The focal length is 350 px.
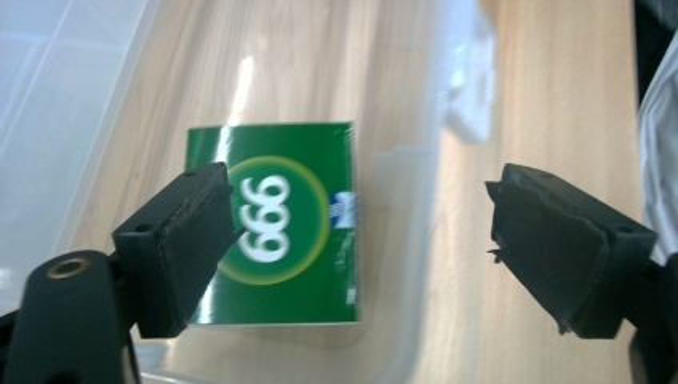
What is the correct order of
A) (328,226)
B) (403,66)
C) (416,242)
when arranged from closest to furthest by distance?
(328,226), (416,242), (403,66)

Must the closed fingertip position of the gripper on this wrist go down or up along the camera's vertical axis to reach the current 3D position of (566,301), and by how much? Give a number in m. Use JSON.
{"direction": "down", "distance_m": 0.028}

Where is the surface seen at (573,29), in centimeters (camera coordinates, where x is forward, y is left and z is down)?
(26.0, -17.7, -12.3)

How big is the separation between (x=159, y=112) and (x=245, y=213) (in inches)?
6.06

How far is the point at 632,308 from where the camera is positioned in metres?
0.068

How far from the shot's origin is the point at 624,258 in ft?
0.214

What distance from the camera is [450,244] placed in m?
0.221

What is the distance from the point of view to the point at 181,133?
249mm

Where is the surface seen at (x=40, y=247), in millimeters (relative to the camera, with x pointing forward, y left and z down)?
(229, 199, 36)

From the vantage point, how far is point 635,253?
0.214ft

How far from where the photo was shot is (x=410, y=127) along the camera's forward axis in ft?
0.799

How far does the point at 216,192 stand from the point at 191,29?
238mm

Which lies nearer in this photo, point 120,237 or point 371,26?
point 120,237

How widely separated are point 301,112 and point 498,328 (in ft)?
0.623

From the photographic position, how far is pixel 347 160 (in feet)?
0.517

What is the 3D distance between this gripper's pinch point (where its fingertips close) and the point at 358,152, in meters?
0.134

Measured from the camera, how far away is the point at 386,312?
21.1 centimetres

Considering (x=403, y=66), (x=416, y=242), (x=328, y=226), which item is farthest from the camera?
(x=403, y=66)

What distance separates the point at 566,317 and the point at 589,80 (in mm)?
242

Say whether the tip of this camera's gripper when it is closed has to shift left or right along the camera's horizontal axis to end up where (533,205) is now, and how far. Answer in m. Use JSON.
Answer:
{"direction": "right", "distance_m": 0.043}

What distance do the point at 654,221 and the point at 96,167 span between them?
37.5 cm

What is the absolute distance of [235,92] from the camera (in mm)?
257

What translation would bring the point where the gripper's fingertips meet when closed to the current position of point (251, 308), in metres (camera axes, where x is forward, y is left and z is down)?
(0.034, 0.040, 0.052)

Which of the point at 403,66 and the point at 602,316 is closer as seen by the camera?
the point at 602,316

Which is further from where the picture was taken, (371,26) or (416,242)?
(371,26)

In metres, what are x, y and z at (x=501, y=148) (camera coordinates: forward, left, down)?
(0.237, -0.111, -0.030)

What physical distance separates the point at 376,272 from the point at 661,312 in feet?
0.531
